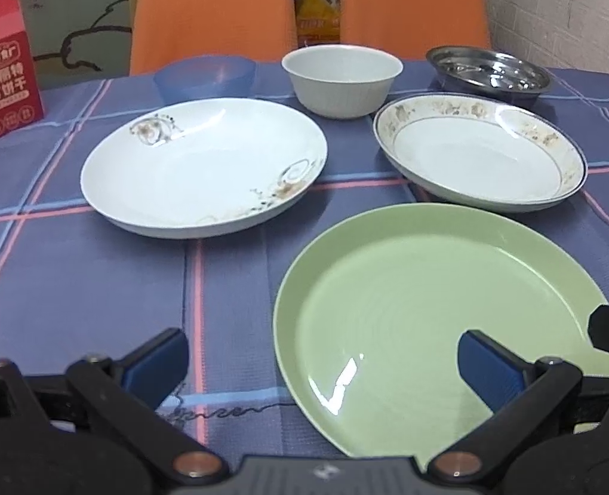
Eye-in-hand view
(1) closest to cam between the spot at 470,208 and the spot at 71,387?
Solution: the spot at 71,387
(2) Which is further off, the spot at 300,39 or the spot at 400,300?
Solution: the spot at 300,39
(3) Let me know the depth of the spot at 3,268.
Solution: 9.9 in
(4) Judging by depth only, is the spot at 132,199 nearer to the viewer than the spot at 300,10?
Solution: yes
